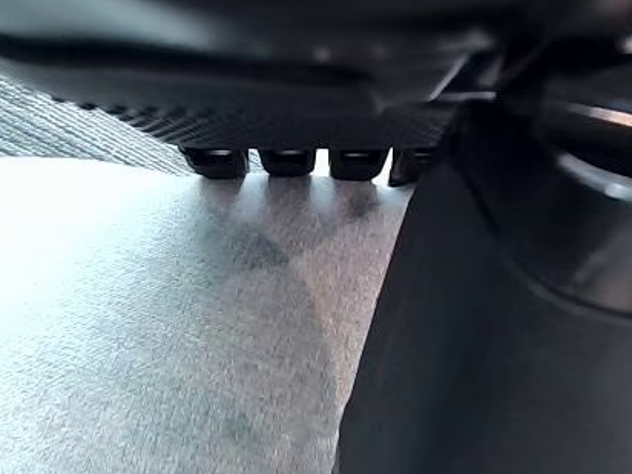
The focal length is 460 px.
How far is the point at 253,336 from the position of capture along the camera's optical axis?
0.378ft

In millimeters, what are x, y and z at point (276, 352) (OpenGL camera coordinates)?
(-10, -29, -114)

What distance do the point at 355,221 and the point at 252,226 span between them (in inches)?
1.15

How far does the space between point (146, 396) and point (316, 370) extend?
0.134 ft

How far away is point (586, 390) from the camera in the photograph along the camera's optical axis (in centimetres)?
5.2

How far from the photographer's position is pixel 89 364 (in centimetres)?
11.5

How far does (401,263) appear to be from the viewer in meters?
0.075

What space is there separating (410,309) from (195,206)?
0.085m

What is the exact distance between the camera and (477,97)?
63mm

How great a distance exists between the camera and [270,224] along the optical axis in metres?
0.130

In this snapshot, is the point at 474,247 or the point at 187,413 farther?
the point at 187,413

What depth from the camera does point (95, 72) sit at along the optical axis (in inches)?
2.36

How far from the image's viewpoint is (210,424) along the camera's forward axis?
107 millimetres

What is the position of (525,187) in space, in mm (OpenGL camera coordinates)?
(24, 6, -52)

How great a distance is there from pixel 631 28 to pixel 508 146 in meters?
0.019

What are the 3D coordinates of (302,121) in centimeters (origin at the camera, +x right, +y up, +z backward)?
(-0.2, 2.0, -7.8)

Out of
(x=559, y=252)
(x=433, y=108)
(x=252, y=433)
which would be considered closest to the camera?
(x=559, y=252)

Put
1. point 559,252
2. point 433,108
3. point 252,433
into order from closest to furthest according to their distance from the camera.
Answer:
point 559,252, point 433,108, point 252,433

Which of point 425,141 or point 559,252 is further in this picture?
point 425,141

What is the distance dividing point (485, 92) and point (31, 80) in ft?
0.203

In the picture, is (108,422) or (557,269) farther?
(108,422)

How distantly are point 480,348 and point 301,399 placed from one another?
63 mm

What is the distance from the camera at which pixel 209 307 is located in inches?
4.65
